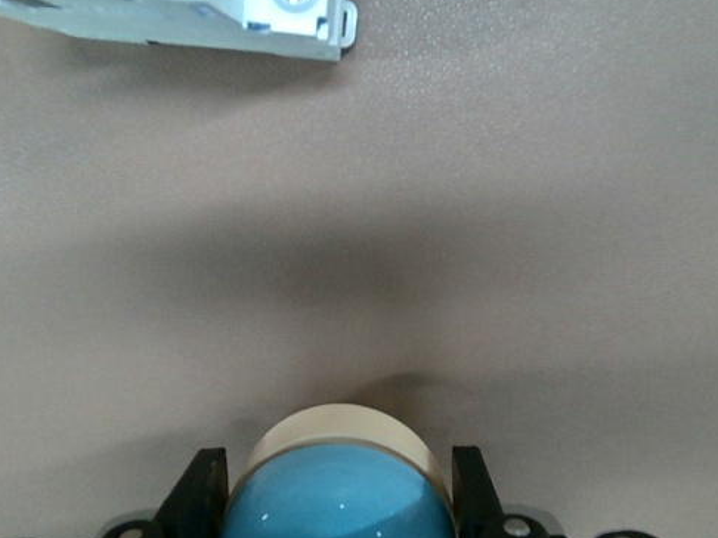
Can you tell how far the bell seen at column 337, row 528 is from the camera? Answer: Looking through the camera, the bell seen at column 337, row 528 is about 12.1 centimeters away.
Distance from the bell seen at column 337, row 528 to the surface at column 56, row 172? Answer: Going straight from the surface at column 56, row 172 to the bell seen at column 337, row 528 covers 12.6 centimeters.
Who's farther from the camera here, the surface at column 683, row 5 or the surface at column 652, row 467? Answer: Of the surface at column 683, row 5 and the surface at column 652, row 467, the more remote from the camera is the surface at column 652, row 467.
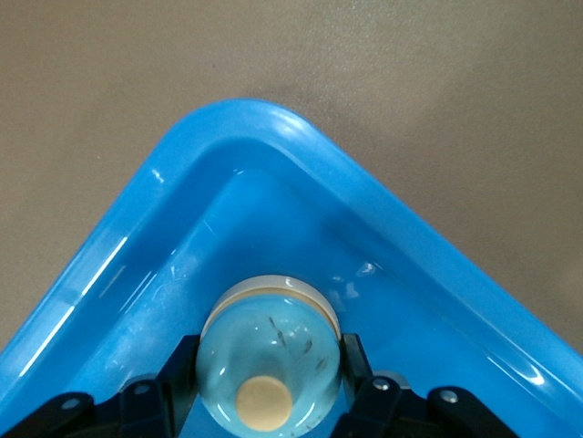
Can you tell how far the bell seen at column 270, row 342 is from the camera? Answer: Looking through the camera, the bell seen at column 270, row 342 is about 12.4 centimeters away.
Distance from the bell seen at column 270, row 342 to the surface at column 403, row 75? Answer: Going straight from the surface at column 403, row 75 to the bell seen at column 270, row 342 covers 11.9 centimeters.
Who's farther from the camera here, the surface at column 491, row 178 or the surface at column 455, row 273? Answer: Of the surface at column 491, row 178 and the surface at column 455, row 273, the more remote from the camera is the surface at column 491, row 178.
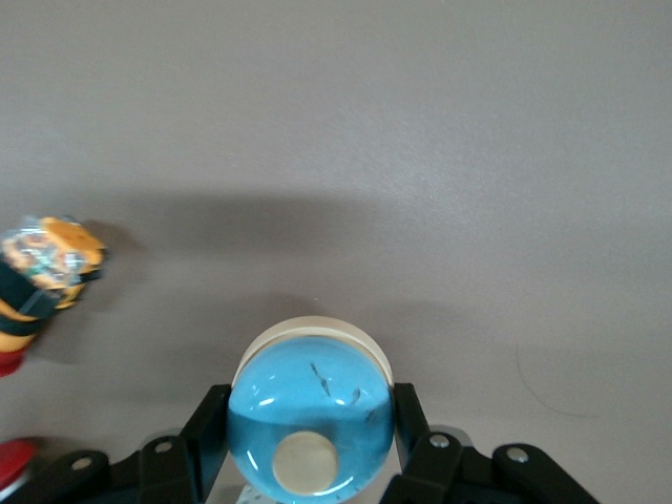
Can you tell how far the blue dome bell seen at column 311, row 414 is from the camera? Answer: Looking through the camera, the blue dome bell seen at column 311, row 414 is about 12.1 centimeters away.
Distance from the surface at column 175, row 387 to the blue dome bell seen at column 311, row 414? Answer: Going straight from the blue dome bell seen at column 311, row 414 to the surface at column 175, row 387 covers 12.8 centimeters.
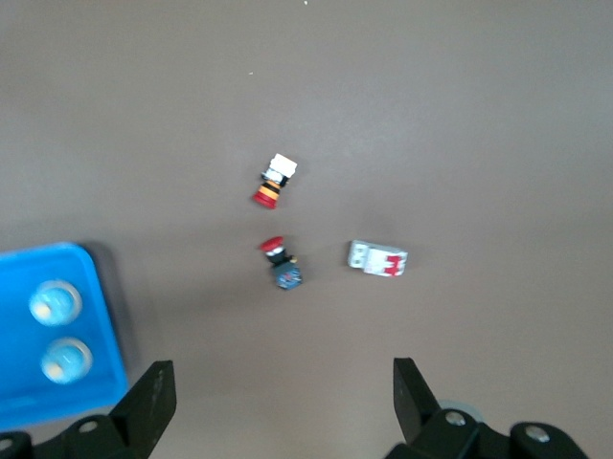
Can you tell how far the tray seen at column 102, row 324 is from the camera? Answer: Looking through the camera, the tray seen at column 102, row 324 is about 55.0 centimeters away.
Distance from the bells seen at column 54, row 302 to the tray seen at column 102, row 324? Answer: Going straight from the tray seen at column 102, row 324 to the bells seen at column 54, row 302 covers 7.4 centimeters.
